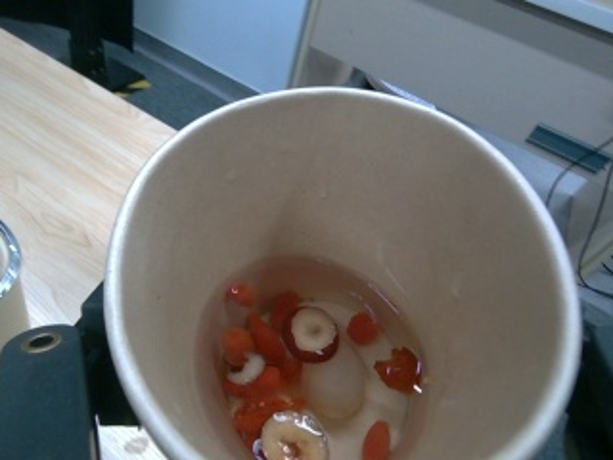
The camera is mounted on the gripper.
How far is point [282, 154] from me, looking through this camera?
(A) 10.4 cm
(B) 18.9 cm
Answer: A
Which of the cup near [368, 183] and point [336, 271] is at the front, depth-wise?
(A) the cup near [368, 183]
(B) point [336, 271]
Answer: A
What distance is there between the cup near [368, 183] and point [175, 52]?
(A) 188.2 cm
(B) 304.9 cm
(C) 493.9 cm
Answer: A
